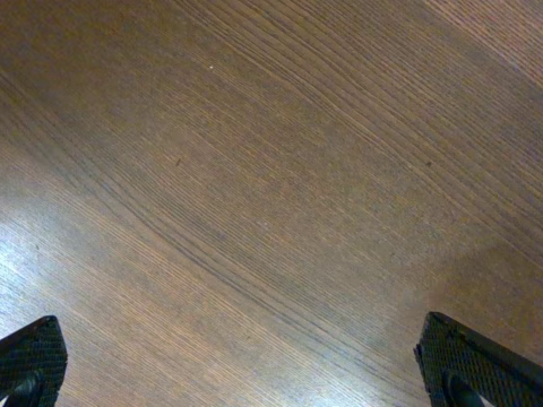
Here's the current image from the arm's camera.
Looking at this photo, what's the depth of the point at (x=260, y=18)? Reply in plain English.

The camera sees the point at (x=260, y=18) at a depth of 11.1 inches.

From where this photo was taken, how far away is the point at (x=451, y=66)? Reply in plain English.

In camera coordinates, the point at (x=451, y=66) has a depth of 11.2 inches.

I need to know if the point at (x=1, y=87) is closer than 20 inches to the camera. Write 1 for yes and 0 for no.

1

